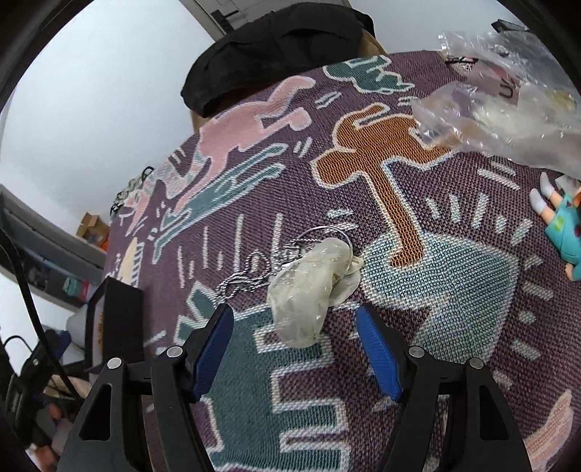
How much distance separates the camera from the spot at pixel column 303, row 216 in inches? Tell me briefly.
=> About 7.3 inches from the camera.
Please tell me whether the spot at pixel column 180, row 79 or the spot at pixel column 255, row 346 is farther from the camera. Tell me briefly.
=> Farther: the spot at pixel column 180, row 79
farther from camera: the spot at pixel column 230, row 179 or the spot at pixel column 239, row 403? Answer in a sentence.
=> I think the spot at pixel column 230, row 179.
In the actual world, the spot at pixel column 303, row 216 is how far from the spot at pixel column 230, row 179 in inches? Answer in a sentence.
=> It's about 5.0 inches.
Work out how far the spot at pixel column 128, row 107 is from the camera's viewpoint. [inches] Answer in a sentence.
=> The spot at pixel column 128, row 107 sits about 40.0 inches away.
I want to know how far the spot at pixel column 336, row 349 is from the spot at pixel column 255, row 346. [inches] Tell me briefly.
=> Just about 2.4 inches.
